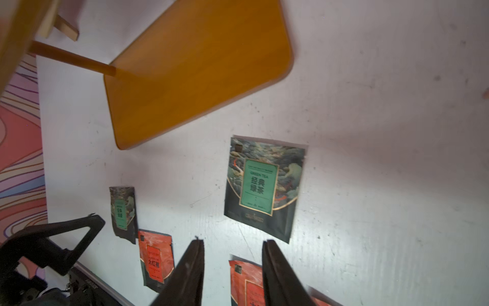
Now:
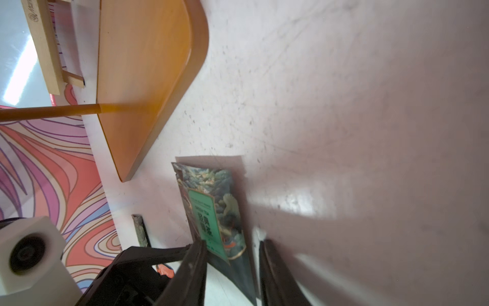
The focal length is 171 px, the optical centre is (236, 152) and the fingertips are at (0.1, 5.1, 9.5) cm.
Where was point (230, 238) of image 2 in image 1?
[283, 193]
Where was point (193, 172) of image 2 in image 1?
[262, 147]
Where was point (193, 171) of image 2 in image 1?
[262, 146]
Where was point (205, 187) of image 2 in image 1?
[268, 158]
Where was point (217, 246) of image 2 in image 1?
[264, 201]
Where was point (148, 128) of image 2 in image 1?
[202, 107]
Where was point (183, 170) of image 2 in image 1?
[245, 145]
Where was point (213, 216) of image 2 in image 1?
[272, 178]
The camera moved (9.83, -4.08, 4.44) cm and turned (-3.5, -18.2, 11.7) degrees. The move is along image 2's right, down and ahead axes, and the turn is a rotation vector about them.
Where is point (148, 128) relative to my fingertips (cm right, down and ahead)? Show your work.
Same point in image 1: (202, 107)
Lens distortion: small
Without the rotation = (202, 107) rotated by (3.5, 18.2, -11.7) degrees = (247, 99)
Parallax in x = 247 - 148 = 99 px
Pixels from centre = 247 - 236 = 11 px
Depth = (focal length · move right - pixels from centre · move ahead) / parallax = (171 · 9.83 - 11 · 4.44) / 99 = (1680.93 - 48.84) / 99 = 1632.09 / 99 = 16.5 cm
Right of the camera = (x - centre x) · depth / focal length = (148 - 236) · 16.5 / 171 = -8.5 cm
Down from the camera = (y - centre y) · depth / focal length = (128 - 152) · 16.5 / 171 = -2.3 cm
From the fingertips = (right, down, depth) - fingertips = (-8.5, -2.3, 16.5) - (0.1, 5.1, 9.5) = (-8.6, -7.4, 7.0) cm
Between the fingers? no
